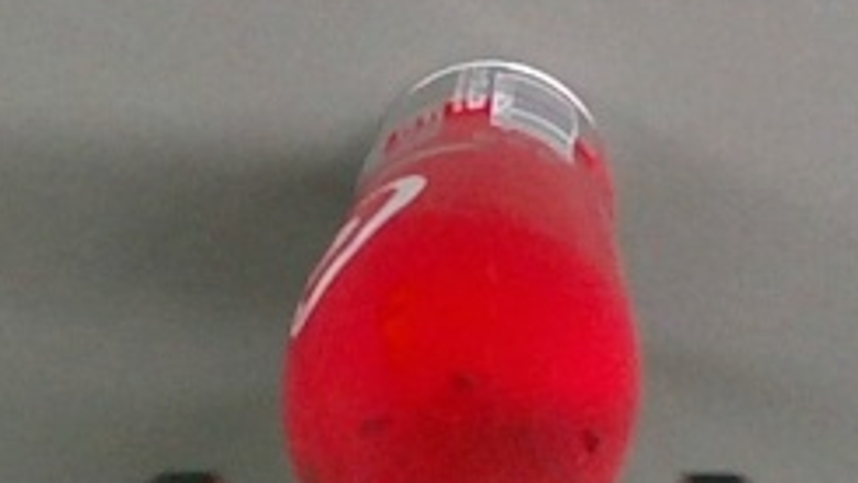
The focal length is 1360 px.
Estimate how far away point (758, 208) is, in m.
0.30
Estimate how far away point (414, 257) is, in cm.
17.1
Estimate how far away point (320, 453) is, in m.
0.15
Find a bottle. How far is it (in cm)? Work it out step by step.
Location: (467, 362)
Opposite edges: (294, 459), (616, 475)
Size in pixels = √((616 − 294)² + (475 − 459)²) = 322 px
Physical size ≈ 3.8 cm
Distance from the camera = focal length × physical size ÷ size in pixels = 1360 × 3.8 ÷ 322 = 16.0 cm
